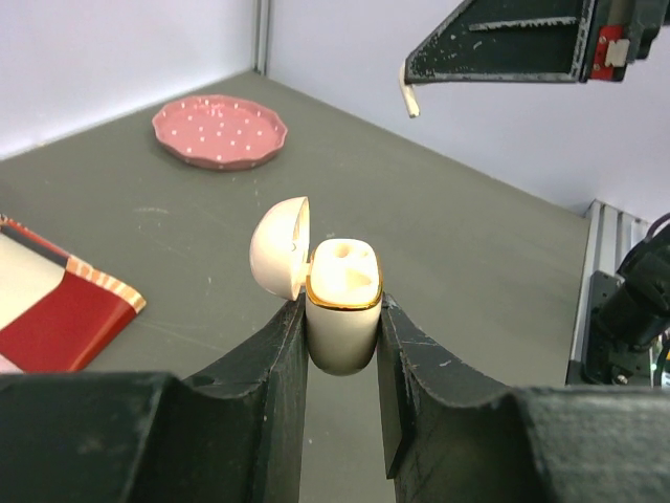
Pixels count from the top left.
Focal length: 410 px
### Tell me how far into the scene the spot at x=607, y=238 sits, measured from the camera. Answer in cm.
64.3

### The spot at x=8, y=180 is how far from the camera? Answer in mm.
487

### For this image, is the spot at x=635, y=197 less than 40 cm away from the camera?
no

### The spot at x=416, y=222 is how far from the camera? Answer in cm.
57.9

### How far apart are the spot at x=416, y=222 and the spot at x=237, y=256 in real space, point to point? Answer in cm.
25.5

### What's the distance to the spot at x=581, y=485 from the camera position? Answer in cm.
3.0

